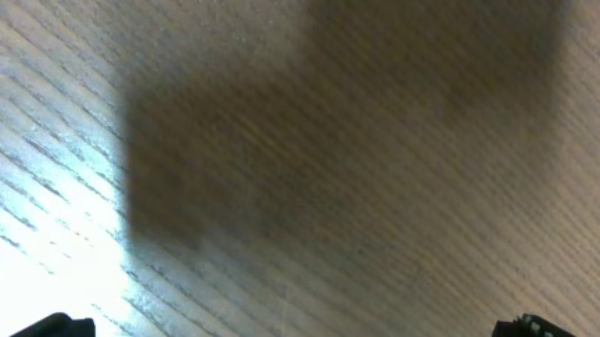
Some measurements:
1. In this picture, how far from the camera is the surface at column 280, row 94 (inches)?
roughly 5.8 inches
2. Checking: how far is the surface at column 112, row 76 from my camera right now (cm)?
roughly 13.6 centimetres
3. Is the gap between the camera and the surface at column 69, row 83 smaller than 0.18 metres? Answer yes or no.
yes
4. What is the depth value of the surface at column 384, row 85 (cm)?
roughly 15.2 centimetres
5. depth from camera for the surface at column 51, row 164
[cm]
roughly 13.7 centimetres
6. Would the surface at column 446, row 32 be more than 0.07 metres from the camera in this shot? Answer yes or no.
yes
